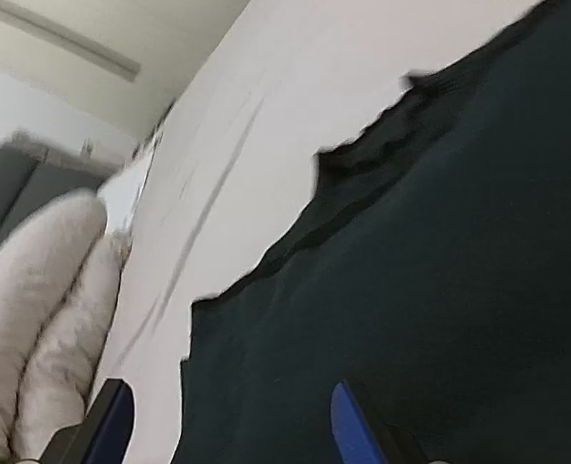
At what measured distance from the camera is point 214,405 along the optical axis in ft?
1.087

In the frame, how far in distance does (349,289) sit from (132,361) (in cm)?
51.5

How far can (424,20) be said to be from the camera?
368 mm

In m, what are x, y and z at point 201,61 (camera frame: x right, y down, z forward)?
(-0.472, -1.011, 2.440)

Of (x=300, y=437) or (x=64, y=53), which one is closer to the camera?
(x=300, y=437)

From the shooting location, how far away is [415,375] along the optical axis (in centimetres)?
18.6

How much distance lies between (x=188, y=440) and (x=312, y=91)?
41.1cm

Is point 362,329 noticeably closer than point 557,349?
No

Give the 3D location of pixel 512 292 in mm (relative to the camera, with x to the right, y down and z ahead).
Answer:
(93, 23, 162)

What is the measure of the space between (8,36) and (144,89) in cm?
94.0

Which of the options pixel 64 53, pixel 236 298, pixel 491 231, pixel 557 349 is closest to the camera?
pixel 557 349

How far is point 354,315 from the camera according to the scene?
239mm

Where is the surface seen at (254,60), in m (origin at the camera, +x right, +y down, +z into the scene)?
(-0.056, -0.356, 0.867)

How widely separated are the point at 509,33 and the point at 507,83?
44mm

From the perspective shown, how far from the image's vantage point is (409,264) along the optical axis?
0.725 feet

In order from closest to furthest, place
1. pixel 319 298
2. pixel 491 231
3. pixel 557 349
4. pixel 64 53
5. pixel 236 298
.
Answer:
pixel 557 349, pixel 491 231, pixel 319 298, pixel 236 298, pixel 64 53

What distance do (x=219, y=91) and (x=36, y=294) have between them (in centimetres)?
62.3

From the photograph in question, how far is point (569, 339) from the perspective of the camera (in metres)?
0.137

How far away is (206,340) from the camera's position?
1.303 ft

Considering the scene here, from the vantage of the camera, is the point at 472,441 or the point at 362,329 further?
the point at 362,329

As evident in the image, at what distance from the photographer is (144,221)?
3.529 ft

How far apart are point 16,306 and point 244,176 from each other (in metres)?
0.529

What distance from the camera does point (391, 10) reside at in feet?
1.438
